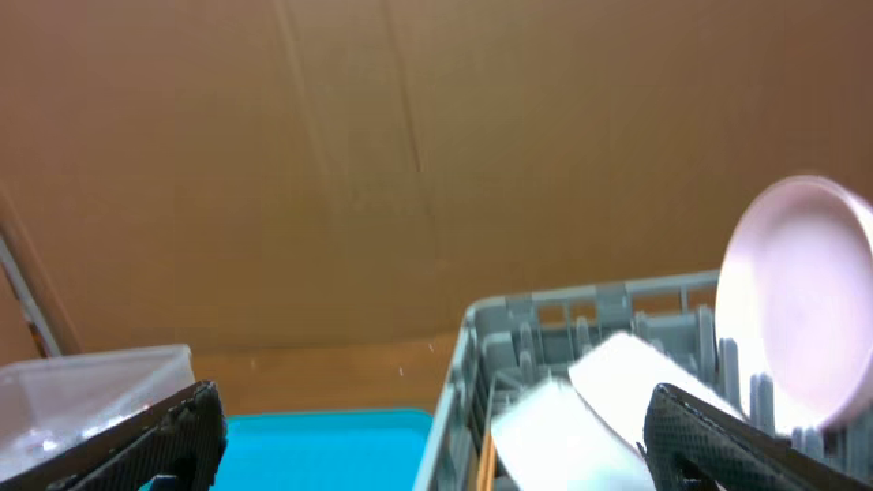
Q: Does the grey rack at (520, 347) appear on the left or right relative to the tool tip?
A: right
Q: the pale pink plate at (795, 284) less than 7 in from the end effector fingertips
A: No.
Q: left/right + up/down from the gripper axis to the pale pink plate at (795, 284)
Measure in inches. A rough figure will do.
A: right 11, then down 4
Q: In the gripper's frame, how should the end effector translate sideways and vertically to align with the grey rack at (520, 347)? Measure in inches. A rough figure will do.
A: right 4, then down 9
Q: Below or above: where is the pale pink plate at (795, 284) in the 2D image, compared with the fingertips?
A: Above.
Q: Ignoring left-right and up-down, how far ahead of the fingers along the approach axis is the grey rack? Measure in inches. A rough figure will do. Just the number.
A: 13
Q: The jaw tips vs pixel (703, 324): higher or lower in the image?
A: Lower.
